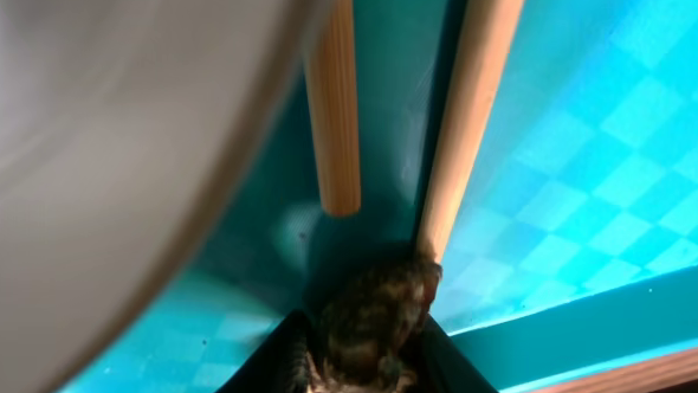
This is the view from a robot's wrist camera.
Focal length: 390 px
camera-nearest of point (x=218, y=277) and point (x=524, y=76) = point (x=524, y=76)
point (x=245, y=122) depth value = 7 centimeters
front-most of point (x=394, y=126), point (x=299, y=310) = point (x=394, y=126)
distance between point (x=424, y=233) and point (x=245, y=122) = 4 centimeters
point (x=273, y=146) camera range = 7 centimeters
depth reading for point (x=424, y=233) = 8 centimeters
